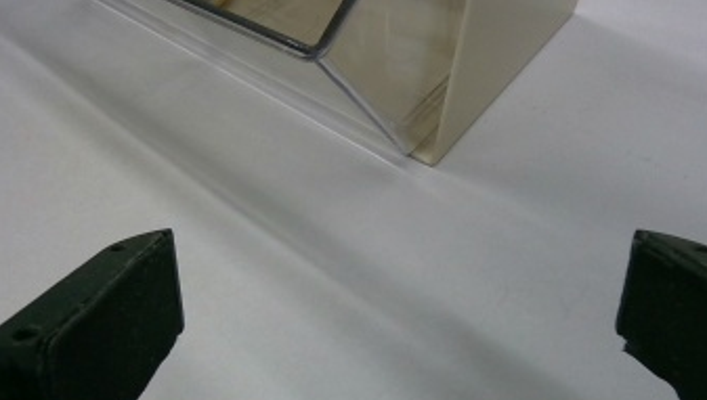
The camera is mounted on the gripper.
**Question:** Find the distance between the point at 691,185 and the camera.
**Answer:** 6.4 inches

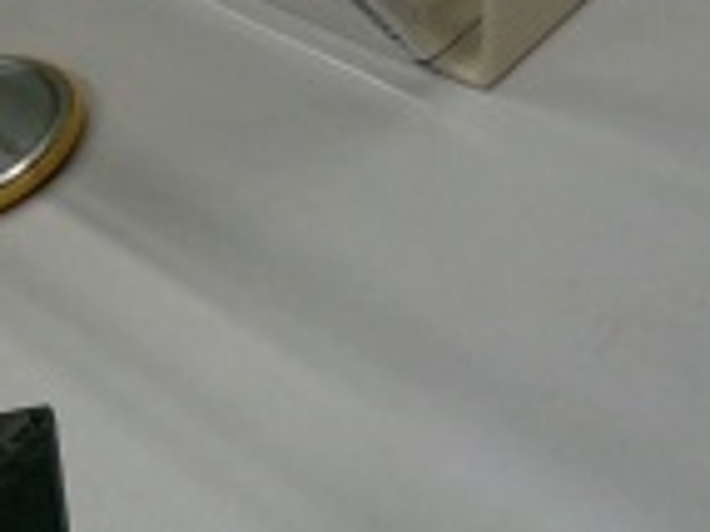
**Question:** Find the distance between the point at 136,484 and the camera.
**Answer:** 6.0 inches

